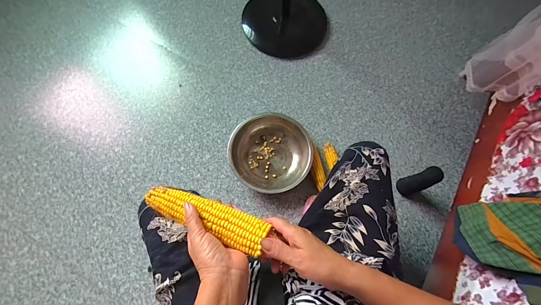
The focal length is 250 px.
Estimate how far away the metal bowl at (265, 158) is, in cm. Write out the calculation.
Opposite edges: (226, 152), (313, 152)
Real size ≈ 30.5 cm
Size in pixels = 313 − 226 = 87 px
Distance = focal length × real size ÷ size in pixels = 250 × 30.5 ÷ 87 = 87.6 cm
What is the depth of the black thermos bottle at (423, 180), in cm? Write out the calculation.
Opposite edges: (397, 191), (442, 170)
Real size ≈ 16.1 cm
Size in pixels = √((442 − 397)² + (191 − 170)²) = 50 px
Distance = focal length × real size ÷ size in pixels = 250 × 16.1 ÷ 50 = 80.5 cm
